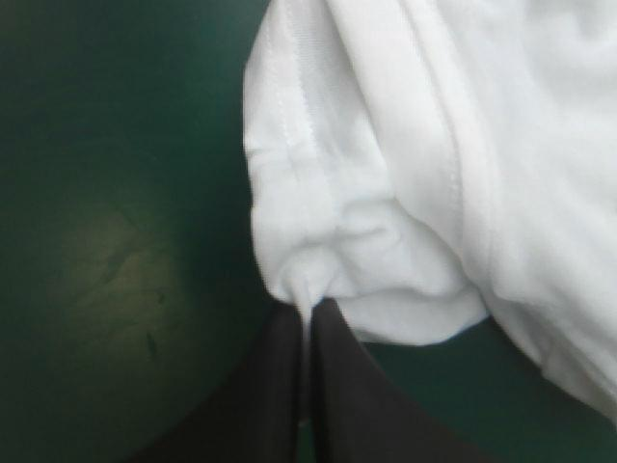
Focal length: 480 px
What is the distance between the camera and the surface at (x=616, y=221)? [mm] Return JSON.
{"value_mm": 140}
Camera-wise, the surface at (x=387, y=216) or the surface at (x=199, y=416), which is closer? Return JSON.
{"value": "surface at (x=199, y=416)"}
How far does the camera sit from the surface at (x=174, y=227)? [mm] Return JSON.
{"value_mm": 146}
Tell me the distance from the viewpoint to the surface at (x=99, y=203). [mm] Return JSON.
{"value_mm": 146}
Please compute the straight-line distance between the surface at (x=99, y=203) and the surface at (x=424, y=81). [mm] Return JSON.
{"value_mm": 103}
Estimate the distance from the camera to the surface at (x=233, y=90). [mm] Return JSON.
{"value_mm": 142}
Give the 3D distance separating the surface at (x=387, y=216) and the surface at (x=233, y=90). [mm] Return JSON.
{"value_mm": 59}
